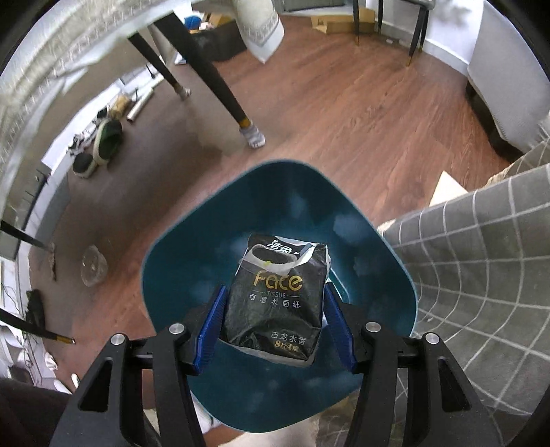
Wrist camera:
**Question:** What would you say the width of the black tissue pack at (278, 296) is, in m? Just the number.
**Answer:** 0.050

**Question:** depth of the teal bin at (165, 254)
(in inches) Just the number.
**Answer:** 8.3

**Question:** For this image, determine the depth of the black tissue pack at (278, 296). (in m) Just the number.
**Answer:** 0.105

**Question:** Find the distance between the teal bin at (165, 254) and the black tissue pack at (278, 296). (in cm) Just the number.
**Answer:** 16.3

